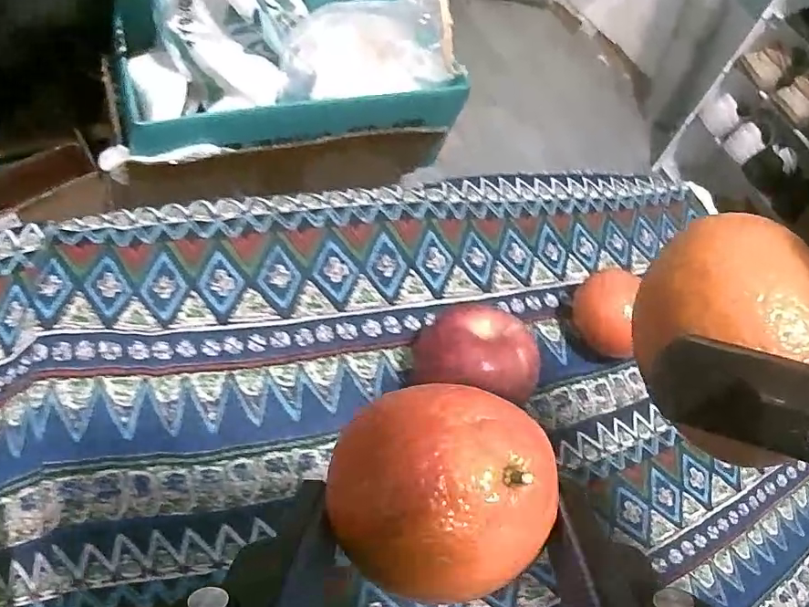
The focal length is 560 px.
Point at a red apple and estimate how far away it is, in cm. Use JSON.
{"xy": [473, 345], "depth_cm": 29.6}
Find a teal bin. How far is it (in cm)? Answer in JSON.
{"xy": [438, 106], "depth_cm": 54.6}
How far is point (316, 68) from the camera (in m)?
0.495
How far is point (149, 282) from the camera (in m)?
0.295
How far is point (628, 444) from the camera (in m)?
0.374
